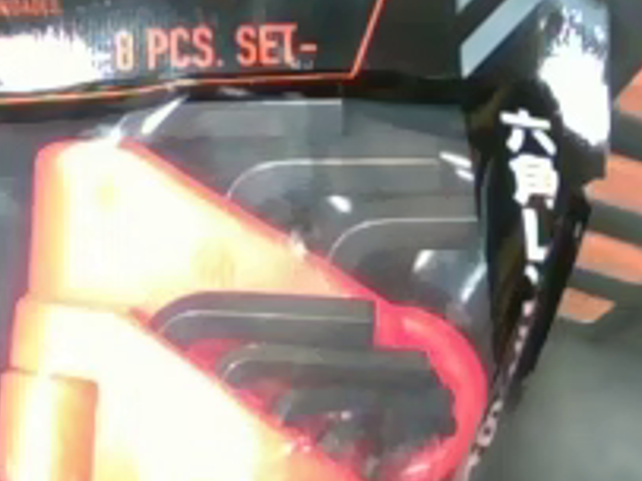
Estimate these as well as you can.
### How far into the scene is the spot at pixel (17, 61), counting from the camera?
9.4 centimeters.

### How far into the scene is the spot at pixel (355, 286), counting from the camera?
9.2 centimeters.

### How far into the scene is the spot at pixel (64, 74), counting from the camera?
9.4 centimeters.

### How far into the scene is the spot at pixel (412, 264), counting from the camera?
9.4 centimeters.

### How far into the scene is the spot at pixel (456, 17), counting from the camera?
9.6 centimeters.

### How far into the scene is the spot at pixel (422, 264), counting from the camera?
9.4 centimeters.

